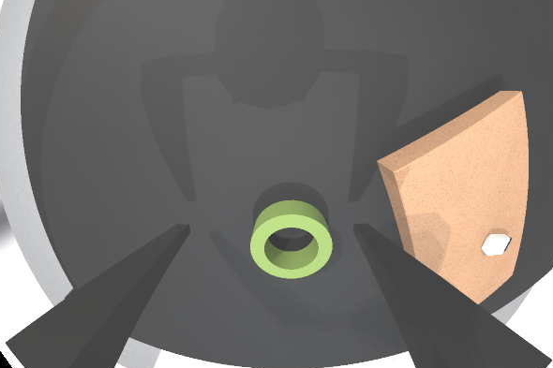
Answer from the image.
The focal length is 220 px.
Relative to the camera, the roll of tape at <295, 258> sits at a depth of 5.3 inches.
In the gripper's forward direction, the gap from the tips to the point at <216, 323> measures 0.8 inches.
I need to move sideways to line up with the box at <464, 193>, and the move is 4.9 inches to the right.
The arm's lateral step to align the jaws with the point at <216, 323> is 2.4 inches to the left.
